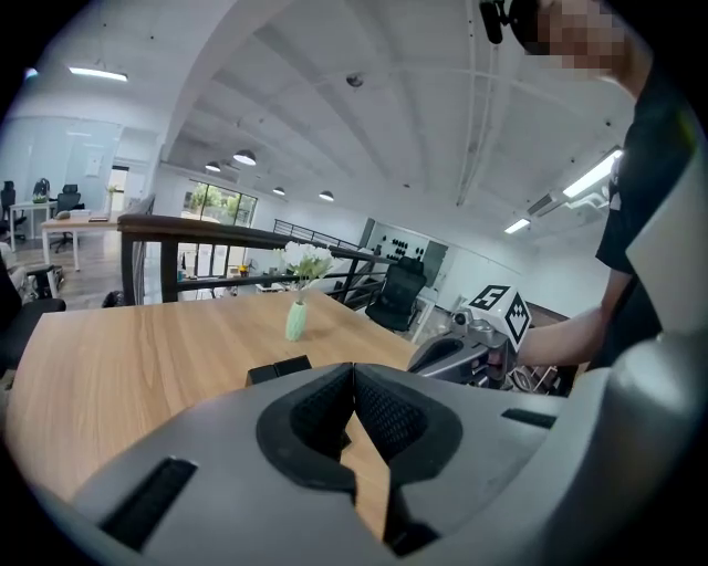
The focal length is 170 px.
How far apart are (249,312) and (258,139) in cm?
580.5

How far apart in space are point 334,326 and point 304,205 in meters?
6.774

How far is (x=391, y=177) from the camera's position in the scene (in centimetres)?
450.0

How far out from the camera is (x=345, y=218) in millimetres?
5845

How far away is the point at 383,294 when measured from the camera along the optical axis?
217.5 centimetres

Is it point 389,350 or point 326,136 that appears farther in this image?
point 326,136

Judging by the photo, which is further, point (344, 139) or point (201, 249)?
point (201, 249)

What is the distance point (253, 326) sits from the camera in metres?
0.477

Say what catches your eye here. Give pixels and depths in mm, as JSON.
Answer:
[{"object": "phone", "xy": [279, 368], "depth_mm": 266}]

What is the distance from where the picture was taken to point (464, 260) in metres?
4.725

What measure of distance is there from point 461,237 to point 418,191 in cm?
198.8

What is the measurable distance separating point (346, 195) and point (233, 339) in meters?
6.116

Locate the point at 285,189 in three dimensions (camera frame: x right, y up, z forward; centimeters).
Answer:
(-281.0, 389.8, 620.0)

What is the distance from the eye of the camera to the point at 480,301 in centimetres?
21.4

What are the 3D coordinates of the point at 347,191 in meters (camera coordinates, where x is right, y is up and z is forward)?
(-0.186, 3.233, 5.514)

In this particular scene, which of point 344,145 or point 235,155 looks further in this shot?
point 344,145

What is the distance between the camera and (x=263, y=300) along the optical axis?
651 millimetres

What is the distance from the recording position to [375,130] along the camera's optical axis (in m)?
2.777
